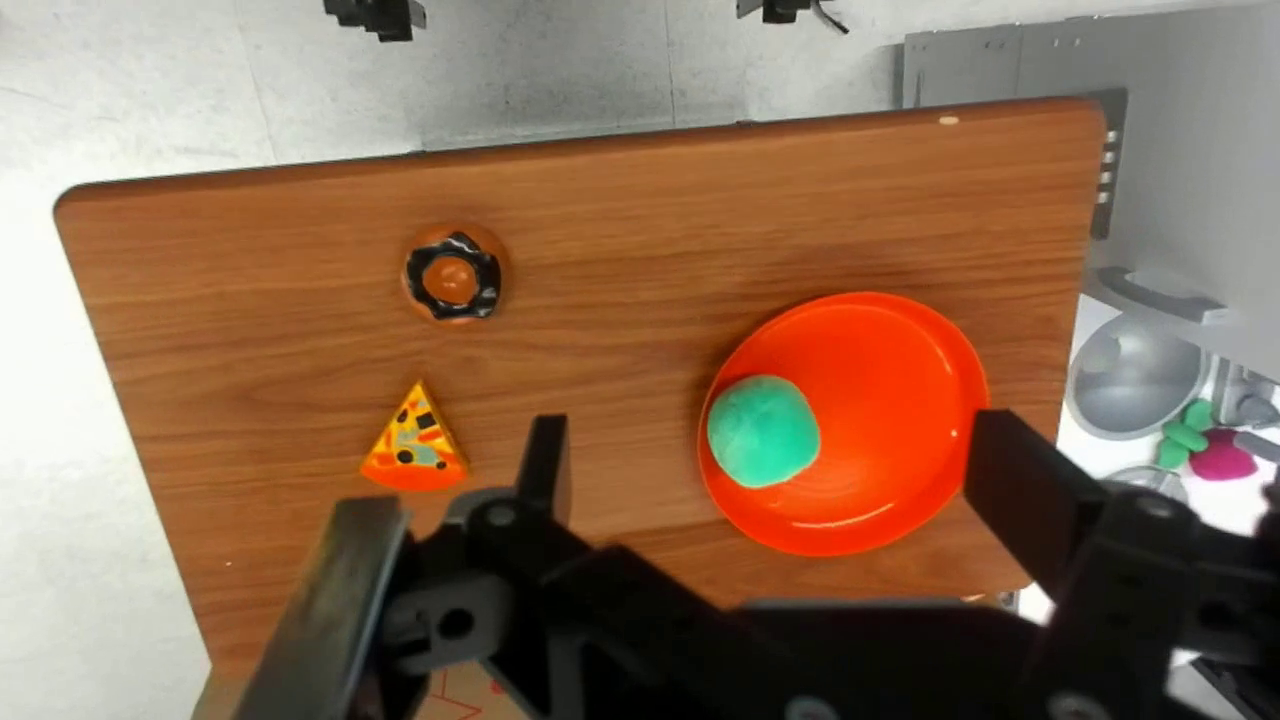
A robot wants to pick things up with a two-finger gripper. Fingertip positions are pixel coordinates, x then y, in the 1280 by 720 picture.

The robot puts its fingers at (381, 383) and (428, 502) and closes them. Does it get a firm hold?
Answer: Yes

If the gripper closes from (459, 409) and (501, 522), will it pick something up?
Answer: No

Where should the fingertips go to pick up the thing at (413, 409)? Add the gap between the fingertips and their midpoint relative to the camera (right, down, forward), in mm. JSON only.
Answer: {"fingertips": [[363, 425], [488, 469]], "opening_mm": 82, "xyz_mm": [-136, 54, 467]}

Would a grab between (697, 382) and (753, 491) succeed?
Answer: Yes

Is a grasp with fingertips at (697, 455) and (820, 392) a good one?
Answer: Yes

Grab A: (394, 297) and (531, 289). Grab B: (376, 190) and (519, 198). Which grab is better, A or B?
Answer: A

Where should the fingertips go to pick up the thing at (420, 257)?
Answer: [[390, 265], [528, 268]]

